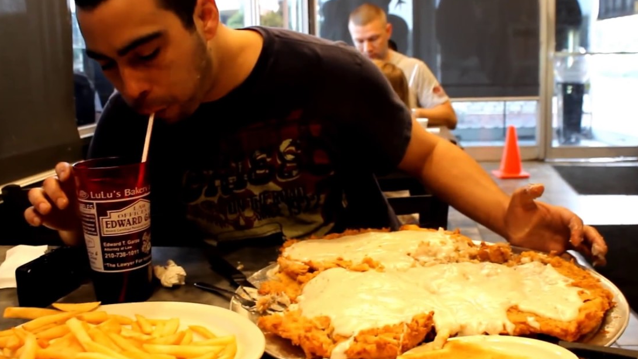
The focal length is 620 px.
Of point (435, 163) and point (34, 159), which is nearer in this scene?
point (435, 163)

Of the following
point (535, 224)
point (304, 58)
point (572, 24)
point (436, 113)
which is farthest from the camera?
point (572, 24)

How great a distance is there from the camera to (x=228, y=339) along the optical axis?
82cm

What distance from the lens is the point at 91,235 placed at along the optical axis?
3.21 ft

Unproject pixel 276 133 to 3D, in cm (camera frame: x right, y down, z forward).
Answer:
(-10, -11, 148)

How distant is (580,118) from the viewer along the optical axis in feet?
23.8

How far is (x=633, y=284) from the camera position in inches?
121

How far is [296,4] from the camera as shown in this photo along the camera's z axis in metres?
7.18

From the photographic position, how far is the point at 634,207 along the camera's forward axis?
191 inches

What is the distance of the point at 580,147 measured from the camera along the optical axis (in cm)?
718

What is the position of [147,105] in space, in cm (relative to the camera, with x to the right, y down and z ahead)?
(-34, -15, 123)

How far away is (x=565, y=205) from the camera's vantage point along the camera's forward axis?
4.77m

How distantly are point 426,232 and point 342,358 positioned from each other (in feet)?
1.53

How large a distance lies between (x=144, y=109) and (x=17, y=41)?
97cm

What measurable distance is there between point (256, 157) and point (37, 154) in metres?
1.02

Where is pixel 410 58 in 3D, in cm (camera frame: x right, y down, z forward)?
(74, -98, 504)

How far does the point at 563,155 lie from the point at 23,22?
6.43 m

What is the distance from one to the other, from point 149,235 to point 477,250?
22.5 inches

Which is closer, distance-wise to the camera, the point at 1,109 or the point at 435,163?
the point at 435,163

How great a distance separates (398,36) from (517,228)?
21.0 feet

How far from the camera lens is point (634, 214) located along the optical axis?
4.65 meters

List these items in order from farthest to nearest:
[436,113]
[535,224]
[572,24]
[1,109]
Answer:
1. [572,24]
2. [436,113]
3. [1,109]
4. [535,224]

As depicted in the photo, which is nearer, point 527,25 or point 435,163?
point 435,163
